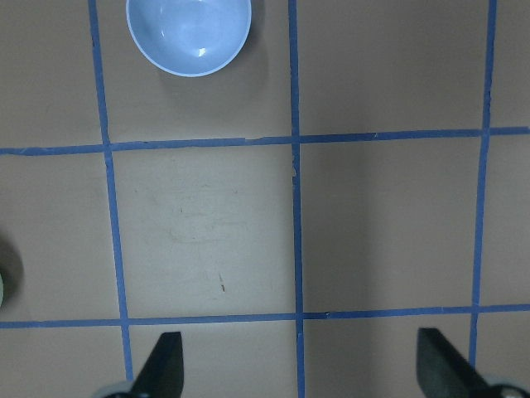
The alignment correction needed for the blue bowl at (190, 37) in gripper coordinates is 0.107 m left and 0.217 m up.
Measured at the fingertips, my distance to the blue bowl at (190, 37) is 0.407 m.
